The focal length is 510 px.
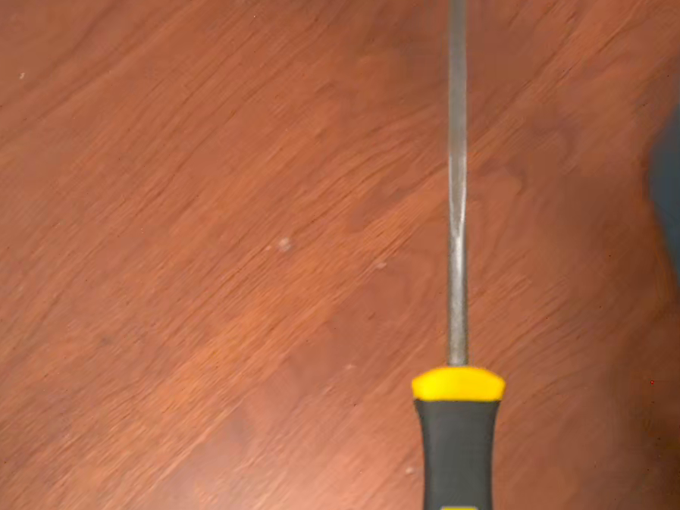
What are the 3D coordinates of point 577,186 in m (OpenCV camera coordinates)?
(0.113, -0.031, 0.229)

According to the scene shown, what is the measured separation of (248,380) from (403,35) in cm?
17.3

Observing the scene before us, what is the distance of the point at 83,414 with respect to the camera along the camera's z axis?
235 mm

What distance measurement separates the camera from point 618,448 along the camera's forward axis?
0.19m

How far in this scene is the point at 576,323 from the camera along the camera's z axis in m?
0.21

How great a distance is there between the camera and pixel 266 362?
0.23 metres

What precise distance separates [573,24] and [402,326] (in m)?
0.17

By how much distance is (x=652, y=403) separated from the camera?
19.3 centimetres

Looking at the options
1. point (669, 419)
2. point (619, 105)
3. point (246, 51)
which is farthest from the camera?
point (246, 51)

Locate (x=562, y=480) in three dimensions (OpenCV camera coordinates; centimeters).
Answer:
(9.2, 8.8, 19.1)

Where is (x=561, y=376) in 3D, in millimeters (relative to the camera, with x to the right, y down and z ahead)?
(96, 49, 204)

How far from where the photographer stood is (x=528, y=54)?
25.4 centimetres

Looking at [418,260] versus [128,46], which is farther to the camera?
[128,46]

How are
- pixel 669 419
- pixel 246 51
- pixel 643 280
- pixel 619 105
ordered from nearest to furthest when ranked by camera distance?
pixel 669 419
pixel 643 280
pixel 619 105
pixel 246 51

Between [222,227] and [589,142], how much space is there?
0.578ft

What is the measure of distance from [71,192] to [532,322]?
8.36 inches

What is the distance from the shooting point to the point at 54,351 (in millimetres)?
245

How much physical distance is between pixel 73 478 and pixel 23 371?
0.155 ft

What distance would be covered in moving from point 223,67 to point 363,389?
0.16 meters

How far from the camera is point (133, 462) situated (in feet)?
0.74

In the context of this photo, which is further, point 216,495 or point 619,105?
point 619,105

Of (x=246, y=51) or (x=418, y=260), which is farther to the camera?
(x=246, y=51)

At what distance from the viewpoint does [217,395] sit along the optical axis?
0.748ft
